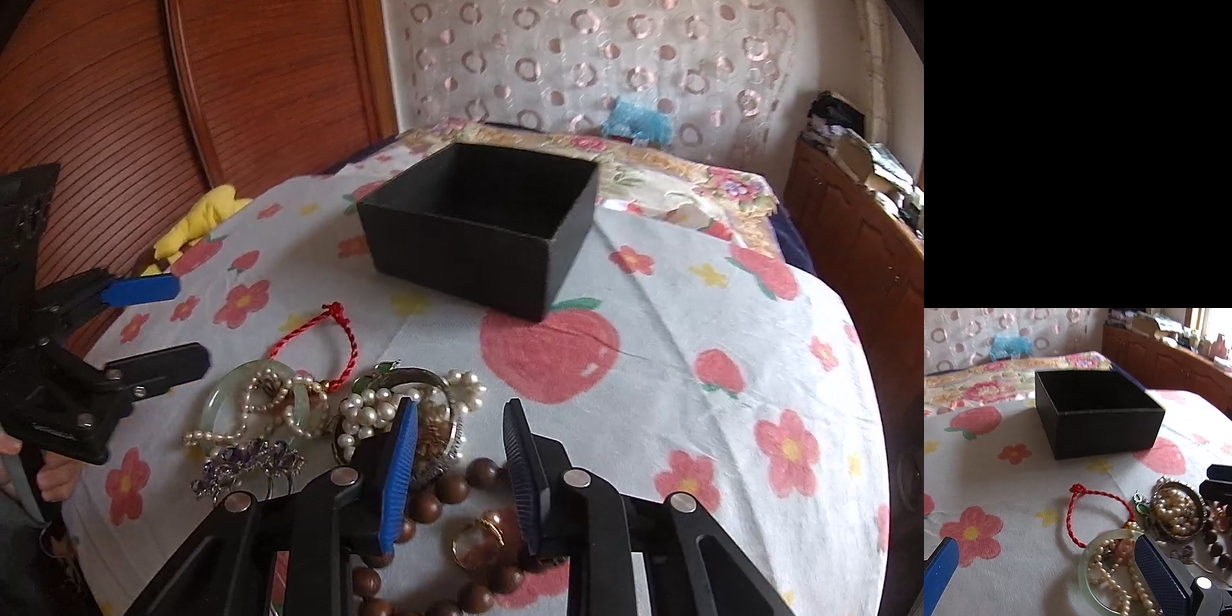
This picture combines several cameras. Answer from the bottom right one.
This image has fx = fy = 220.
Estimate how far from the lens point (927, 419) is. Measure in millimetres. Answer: ~275 millimetres.
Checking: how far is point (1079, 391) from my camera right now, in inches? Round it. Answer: ~12 inches.
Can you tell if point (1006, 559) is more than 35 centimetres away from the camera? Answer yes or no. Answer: No.
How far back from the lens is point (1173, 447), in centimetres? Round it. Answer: ~28 centimetres.
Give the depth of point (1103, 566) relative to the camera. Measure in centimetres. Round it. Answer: ~15 centimetres.
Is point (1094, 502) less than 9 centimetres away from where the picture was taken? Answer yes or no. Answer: No.
